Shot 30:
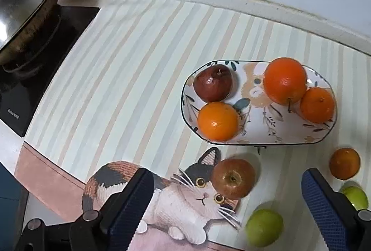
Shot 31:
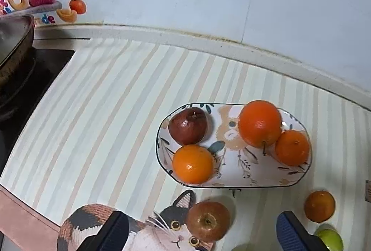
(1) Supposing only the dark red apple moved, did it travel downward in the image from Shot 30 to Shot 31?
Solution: Yes
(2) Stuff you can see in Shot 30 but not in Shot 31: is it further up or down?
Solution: Down
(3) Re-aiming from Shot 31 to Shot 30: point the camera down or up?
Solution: Down
